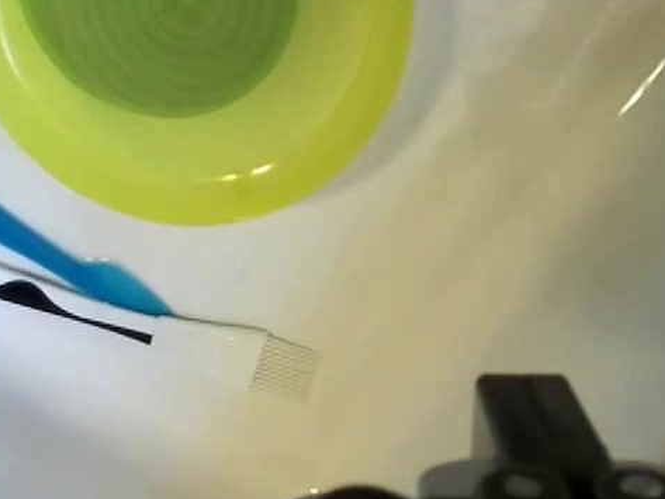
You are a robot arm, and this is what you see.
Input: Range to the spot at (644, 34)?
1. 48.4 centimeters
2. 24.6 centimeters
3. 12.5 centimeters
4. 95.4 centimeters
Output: 1.
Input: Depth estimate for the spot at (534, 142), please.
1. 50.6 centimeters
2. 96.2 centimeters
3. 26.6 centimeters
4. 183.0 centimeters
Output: 1.
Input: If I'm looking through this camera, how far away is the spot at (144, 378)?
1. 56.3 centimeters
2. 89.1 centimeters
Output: 1.
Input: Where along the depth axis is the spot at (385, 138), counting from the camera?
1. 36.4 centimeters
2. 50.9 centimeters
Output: 2.
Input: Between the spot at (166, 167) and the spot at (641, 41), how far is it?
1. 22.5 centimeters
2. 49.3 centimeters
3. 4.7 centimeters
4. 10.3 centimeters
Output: 1.
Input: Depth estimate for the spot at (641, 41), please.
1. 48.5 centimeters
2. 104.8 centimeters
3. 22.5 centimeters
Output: 1.
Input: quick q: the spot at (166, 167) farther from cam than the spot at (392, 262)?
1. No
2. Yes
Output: 1.
